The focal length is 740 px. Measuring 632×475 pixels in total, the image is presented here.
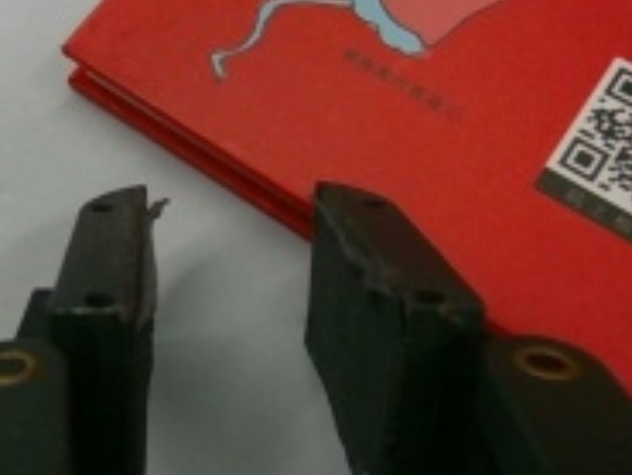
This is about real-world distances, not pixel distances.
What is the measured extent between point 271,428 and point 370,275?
4.3 centimetres

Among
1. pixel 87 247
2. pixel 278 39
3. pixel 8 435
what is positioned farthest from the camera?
pixel 278 39

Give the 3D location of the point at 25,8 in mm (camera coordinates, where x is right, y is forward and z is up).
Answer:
(-55, 132, 44)

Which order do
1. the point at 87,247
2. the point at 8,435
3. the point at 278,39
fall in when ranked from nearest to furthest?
the point at 8,435
the point at 87,247
the point at 278,39

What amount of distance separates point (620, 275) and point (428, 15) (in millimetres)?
42

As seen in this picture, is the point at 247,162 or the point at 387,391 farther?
the point at 247,162

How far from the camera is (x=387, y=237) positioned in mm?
82

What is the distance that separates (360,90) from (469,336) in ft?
0.141

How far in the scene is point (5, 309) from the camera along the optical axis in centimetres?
11.3

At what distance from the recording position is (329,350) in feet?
0.294

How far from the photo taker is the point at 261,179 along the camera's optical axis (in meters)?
0.099

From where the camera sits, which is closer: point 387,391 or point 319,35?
point 387,391

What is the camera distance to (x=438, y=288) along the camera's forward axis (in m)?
0.073

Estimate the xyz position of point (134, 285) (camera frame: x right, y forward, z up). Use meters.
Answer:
(-0.019, 0.076, -0.005)

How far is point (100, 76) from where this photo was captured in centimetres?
10.3

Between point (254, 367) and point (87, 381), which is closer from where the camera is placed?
point (87, 381)

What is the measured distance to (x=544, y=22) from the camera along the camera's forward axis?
0.107m

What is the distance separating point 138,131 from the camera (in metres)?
0.125

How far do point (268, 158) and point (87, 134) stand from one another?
1.68 inches

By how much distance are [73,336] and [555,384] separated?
4.3 centimetres

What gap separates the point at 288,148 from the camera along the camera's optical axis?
0.326ft

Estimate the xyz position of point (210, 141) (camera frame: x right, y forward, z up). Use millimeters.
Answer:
(-14, 99, 13)

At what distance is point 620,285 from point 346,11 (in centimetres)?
5.0
